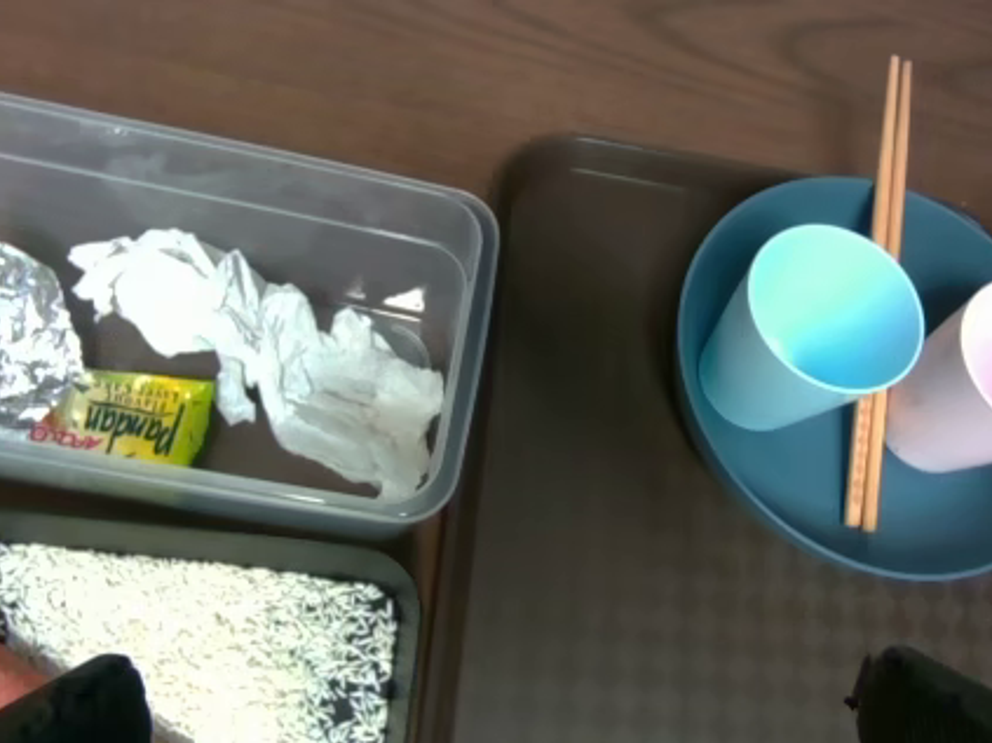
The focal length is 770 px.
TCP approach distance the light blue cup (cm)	27.2
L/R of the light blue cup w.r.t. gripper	right
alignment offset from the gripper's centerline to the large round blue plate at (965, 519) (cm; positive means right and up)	[22.2, -12.8]
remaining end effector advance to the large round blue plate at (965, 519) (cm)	23.3
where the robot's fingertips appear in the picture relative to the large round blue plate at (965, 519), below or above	below
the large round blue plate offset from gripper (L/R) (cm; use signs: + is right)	22.2
